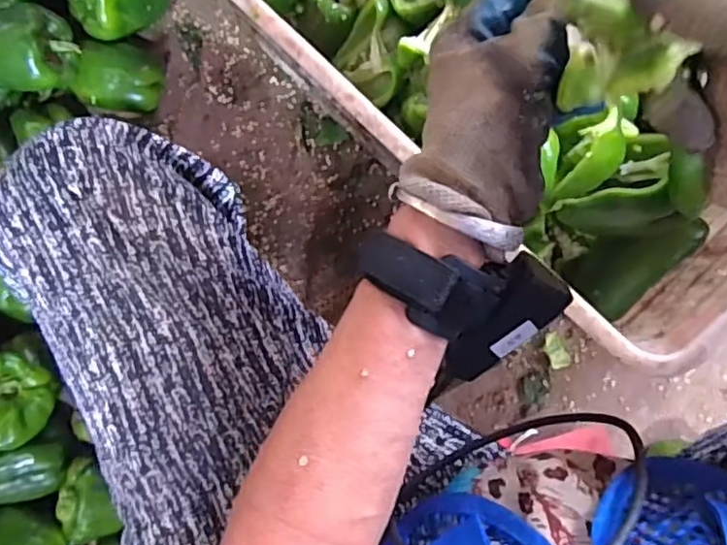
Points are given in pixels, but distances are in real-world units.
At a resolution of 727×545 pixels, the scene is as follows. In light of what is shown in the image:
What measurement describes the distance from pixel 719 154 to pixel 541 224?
279mm

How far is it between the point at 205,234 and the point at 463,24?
0.209 metres

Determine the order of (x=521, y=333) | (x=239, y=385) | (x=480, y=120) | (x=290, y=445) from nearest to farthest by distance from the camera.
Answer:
(x=480, y=120)
(x=290, y=445)
(x=521, y=333)
(x=239, y=385)

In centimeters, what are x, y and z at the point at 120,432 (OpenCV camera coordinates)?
(-13.7, 9.0, 35.4)

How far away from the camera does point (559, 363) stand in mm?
725

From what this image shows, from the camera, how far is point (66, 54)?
2.163ft

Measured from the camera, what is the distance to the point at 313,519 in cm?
28.2

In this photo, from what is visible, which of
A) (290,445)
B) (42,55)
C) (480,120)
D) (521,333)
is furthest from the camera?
(42,55)

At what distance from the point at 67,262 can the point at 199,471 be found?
0.464 ft

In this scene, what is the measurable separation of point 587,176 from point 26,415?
606mm

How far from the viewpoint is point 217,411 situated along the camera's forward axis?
1.196 feet

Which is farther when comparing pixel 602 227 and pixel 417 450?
pixel 602 227

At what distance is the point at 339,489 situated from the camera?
28.5 cm

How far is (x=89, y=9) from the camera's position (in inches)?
26.22

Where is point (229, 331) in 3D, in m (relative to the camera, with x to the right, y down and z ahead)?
(-0.084, 0.036, 0.389)

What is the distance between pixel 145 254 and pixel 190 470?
0.413 feet

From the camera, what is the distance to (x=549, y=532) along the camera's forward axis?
0.294 metres

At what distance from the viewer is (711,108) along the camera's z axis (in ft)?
0.811

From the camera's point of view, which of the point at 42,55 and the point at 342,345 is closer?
the point at 342,345

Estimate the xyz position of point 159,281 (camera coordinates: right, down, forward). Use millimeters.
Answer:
(-121, 5, 368)

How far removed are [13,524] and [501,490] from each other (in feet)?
2.061

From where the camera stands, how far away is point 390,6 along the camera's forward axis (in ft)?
1.709

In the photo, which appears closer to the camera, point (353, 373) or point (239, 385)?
point (353, 373)
